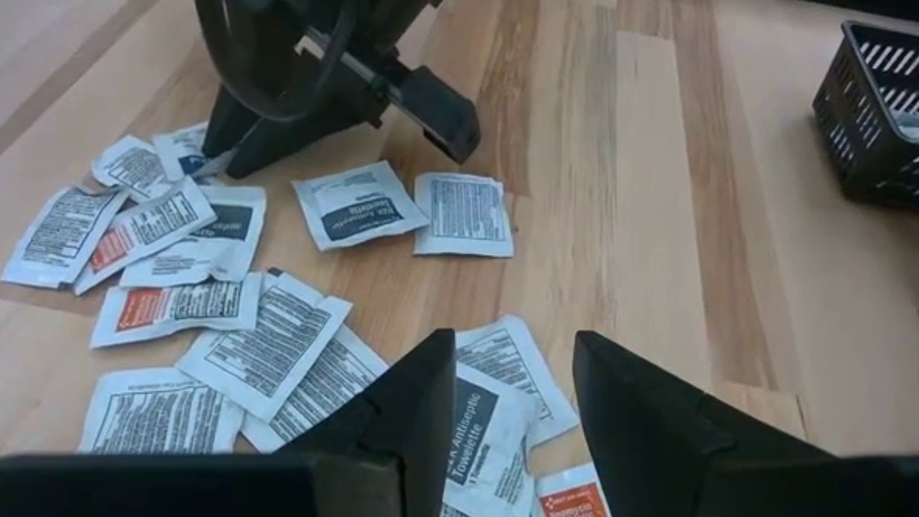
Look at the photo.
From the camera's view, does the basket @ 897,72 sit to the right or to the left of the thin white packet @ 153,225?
right
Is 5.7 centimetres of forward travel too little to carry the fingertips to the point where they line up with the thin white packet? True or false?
true
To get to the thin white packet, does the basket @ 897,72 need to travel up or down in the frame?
down
